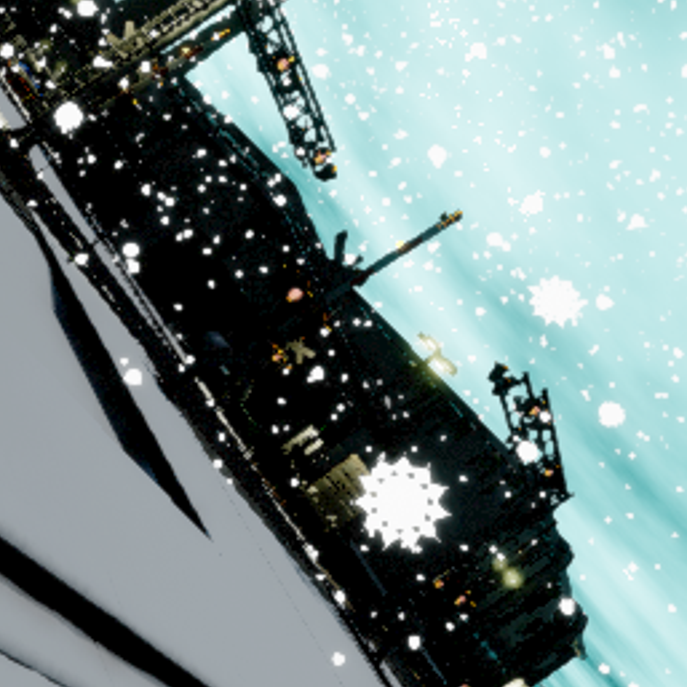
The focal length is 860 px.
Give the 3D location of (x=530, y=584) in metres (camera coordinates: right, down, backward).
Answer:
(13.99, 18.95, -77.05)

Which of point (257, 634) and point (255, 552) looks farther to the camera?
point (255, 552)

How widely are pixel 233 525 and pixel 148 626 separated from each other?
9136 millimetres

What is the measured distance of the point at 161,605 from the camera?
6050mm

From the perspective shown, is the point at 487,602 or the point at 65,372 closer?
the point at 65,372

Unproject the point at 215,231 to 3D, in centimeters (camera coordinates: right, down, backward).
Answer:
(-764, -661, -4890)

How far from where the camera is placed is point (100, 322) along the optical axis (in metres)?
14.3

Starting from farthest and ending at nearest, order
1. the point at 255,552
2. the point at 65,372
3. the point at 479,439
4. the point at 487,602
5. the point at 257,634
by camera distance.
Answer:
the point at 487,602
the point at 479,439
the point at 255,552
the point at 65,372
the point at 257,634

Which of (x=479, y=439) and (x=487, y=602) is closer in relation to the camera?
(x=479, y=439)

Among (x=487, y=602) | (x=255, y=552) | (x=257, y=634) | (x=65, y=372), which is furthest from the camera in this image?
(x=487, y=602)

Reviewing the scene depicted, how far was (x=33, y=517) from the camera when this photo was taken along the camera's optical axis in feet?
14.0

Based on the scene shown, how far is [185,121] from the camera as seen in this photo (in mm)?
53545

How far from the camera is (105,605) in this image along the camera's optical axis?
4723 mm

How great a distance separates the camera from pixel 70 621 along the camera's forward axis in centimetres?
464

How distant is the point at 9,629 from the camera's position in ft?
12.4

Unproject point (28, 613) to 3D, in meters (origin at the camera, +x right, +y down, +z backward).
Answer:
(-1.55, 1.31, -4.10)

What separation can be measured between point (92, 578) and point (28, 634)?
0.74m

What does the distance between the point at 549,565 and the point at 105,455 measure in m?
74.3

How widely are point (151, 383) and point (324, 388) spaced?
4250 centimetres

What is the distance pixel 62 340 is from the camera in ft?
40.8

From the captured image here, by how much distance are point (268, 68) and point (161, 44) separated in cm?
374

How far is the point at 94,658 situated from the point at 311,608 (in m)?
18.4

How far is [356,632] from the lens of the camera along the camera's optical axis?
3084 cm
